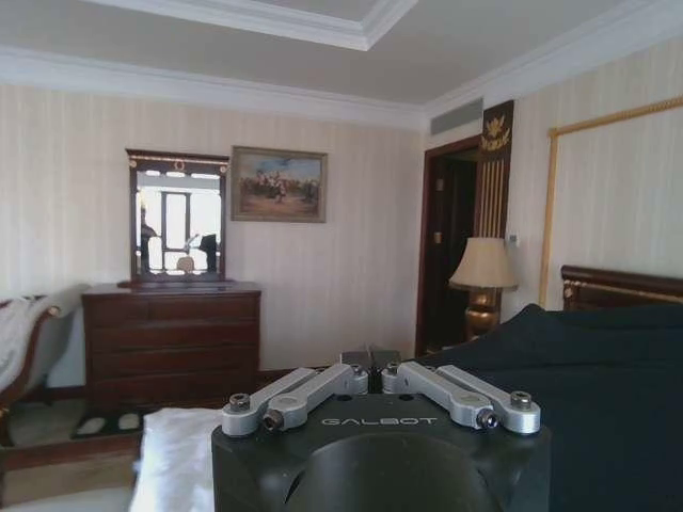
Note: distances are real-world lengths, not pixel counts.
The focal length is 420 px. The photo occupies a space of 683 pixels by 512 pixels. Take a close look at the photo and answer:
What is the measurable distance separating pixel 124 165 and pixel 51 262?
866 mm

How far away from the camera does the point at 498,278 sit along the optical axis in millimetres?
2603

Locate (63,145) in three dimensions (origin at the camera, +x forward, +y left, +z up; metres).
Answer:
(2.952, 1.981, 0.830)

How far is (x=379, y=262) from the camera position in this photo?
3.864 m

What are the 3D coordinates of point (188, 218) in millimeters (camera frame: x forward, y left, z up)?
(3243, 1196, 344)

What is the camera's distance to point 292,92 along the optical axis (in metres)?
3.436

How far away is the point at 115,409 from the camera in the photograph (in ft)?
9.151

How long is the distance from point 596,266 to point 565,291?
0.207 m

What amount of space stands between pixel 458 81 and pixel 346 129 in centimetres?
99.4

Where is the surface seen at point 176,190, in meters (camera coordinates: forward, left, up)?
(3.184, 1.265, 0.549)

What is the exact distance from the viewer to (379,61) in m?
2.845

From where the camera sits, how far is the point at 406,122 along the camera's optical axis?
3826 millimetres

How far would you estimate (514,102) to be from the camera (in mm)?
2784

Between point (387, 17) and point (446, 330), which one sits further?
point (446, 330)

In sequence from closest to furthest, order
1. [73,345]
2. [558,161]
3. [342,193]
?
[558,161], [73,345], [342,193]

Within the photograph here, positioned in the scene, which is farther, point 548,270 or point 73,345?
point 73,345

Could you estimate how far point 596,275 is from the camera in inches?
84.30

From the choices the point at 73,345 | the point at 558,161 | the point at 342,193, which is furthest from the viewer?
the point at 342,193

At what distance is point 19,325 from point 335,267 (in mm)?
2257

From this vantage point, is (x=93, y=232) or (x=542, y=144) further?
(x=93, y=232)

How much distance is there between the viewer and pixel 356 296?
3.820m

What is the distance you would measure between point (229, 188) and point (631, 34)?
2.711 metres

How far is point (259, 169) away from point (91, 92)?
1.291 metres
